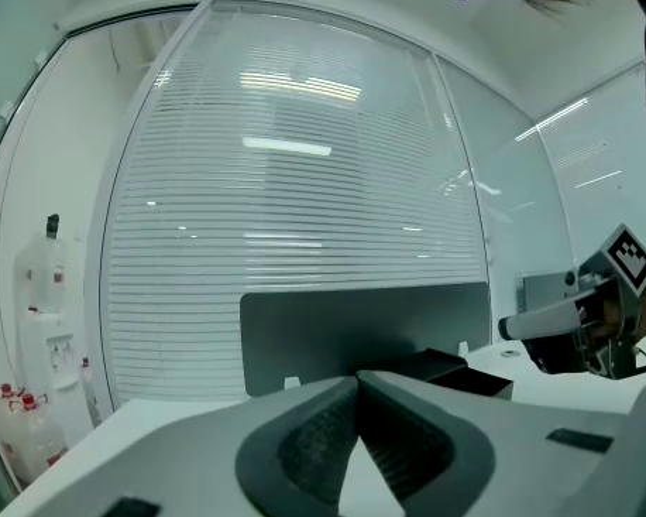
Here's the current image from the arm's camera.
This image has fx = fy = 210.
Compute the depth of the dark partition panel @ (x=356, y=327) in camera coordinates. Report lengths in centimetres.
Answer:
Its depth is about 49.3 centimetres.
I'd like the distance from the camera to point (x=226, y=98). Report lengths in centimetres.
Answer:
It's roughly 55.3 centimetres from the lens.
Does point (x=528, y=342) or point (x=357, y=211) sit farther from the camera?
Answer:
Point (x=357, y=211) is further.
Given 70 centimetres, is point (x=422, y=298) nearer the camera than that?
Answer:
Yep
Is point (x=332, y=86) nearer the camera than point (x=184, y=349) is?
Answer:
Nope
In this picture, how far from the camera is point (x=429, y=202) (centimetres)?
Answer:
66.1 centimetres.
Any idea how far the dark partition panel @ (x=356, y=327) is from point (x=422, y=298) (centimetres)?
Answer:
It's about 21.4 centimetres.
